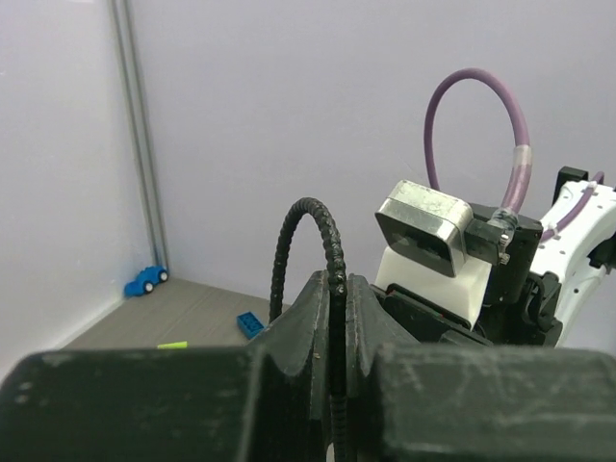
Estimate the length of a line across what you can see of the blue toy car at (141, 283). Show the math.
True size ≈ 10.0 cm
Endpoints: (125, 295), (164, 268)
Size in the image = sqrt((164 - 125)^2 + (295 - 268)^2) = 47 px
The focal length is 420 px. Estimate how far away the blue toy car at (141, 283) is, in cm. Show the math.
Distance from the camera = focal length * true size / size in the image = 420 * 10.0 / 47 = 89.4 cm
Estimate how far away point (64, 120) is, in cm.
71.9
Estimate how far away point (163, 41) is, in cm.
79.1
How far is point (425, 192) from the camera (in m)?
0.199
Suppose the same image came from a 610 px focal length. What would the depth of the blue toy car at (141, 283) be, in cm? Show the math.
Distance from the camera = focal length * true size / size in the image = 610 * 10.0 / 47 = 129.8 cm
